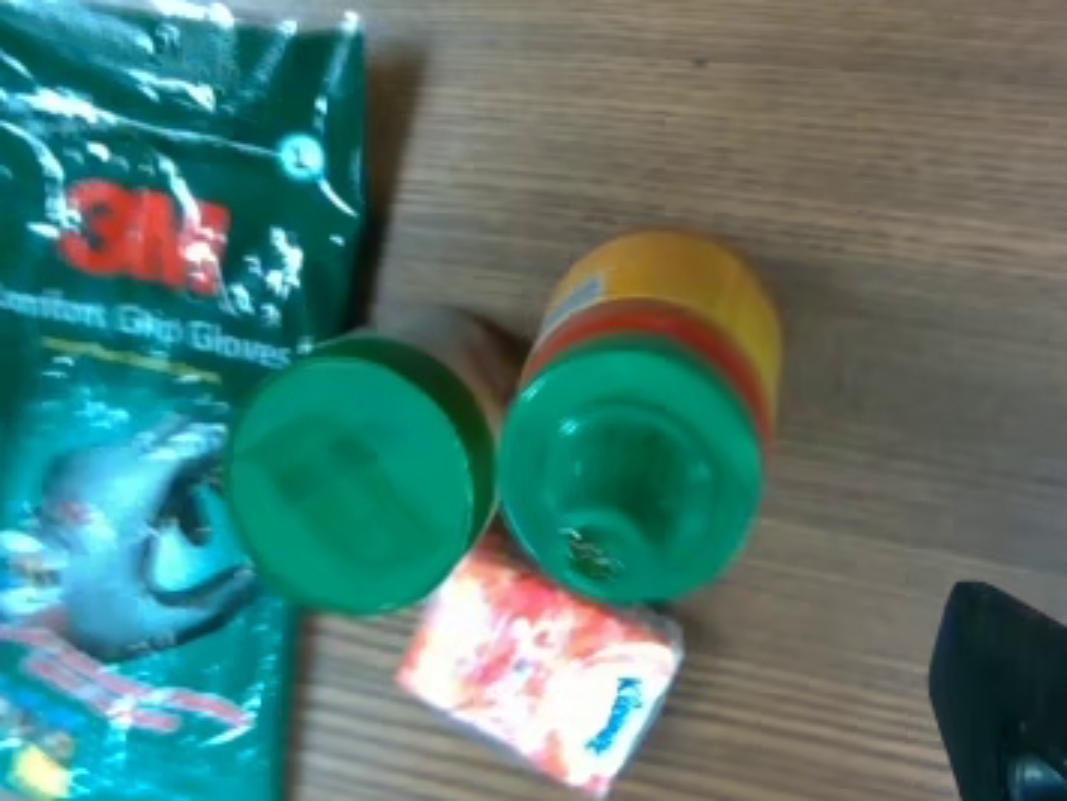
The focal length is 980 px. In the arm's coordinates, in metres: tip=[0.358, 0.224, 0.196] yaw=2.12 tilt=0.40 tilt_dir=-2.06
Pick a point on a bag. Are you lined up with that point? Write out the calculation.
Bag: at (178, 112)
Going straight down, the gripper lands at: (573, 402)
Gap right in the picture ≈ -0.136 m
Gap up in the picture ≈ 0.065 m
Picture right, in the arm's axes = (cos(yaw), sin(yaw)) = (cos(2.12), sin(2.12)) = (-0.522, 0.853)
Picture up, in the arm's axes = (-sin(yaw), cos(yaw)) = (-0.853, -0.522)
Move = gap right × picture right + gap up × picture up = -0.136 × (-0.522, 0.853) + 0.065 × (-0.853, -0.522) = (0.016, -0.150) m
Goal = tip + move = (0.358, 0.224) + (0.016, -0.150) = (0.374, 0.074) m
Distance to move = √(0.016² + (-0.150)²) = 0.151 m
Lined up (within 0.02 m)? 0.151 ≥ 0.02, so no
